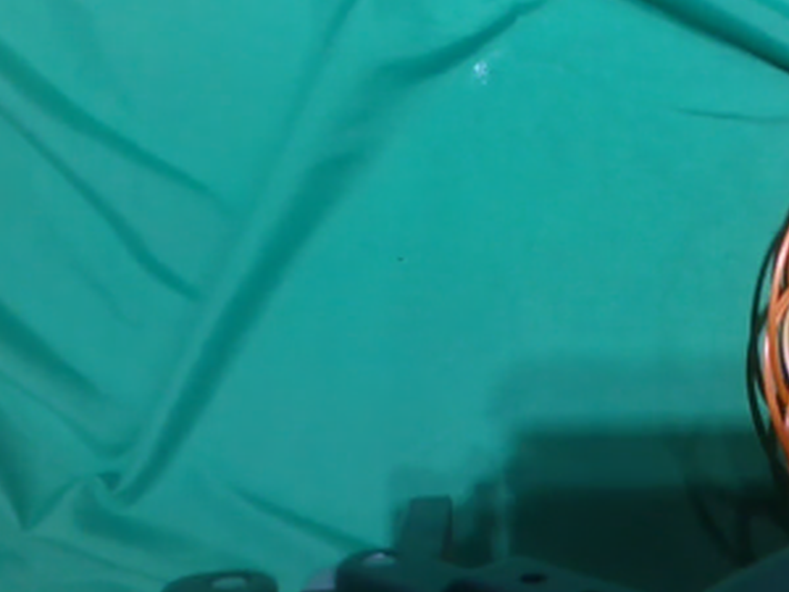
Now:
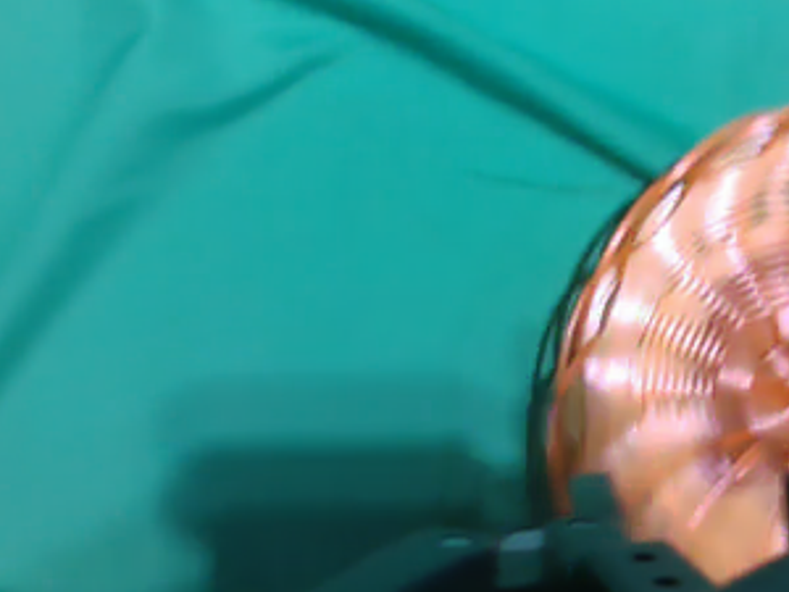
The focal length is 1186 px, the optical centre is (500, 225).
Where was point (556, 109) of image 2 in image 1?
[769, 38]
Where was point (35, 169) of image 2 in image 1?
[276, 120]
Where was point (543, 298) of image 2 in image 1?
[762, 230]
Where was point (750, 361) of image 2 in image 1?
out of view
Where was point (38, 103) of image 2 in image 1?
[276, 59]
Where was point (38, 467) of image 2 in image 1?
[287, 390]
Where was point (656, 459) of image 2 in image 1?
out of view
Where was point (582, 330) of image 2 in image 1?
out of view
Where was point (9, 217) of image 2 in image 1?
[255, 163]
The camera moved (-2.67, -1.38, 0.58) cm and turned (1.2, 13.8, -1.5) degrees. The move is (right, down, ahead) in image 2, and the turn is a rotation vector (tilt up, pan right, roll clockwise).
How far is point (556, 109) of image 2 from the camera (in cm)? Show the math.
Match in image 1: (769, 38)
Lens distortion: small
Corrected for the turn = (769, 38) rotated by (-1.2, -13.8, 1.5) degrees = (483, 71)
Shift in x = 483 − 556 = -73 px
Pixels from centre = 483 − 500 = -17 px
Depth = (focal length × move right − pixels from centre × move ahead) ÷ shift = (1186 × (-2.67) − (-17) × 0.58) ÷ (-73) = (-3166.62 − (-9.86)) ÷ (-73) = -3156.76 ÷ (-73) = 43.2 cm
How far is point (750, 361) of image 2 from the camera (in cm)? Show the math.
Match in image 1: out of view, so can't triangulate
Depth ≈ 43.9 cm
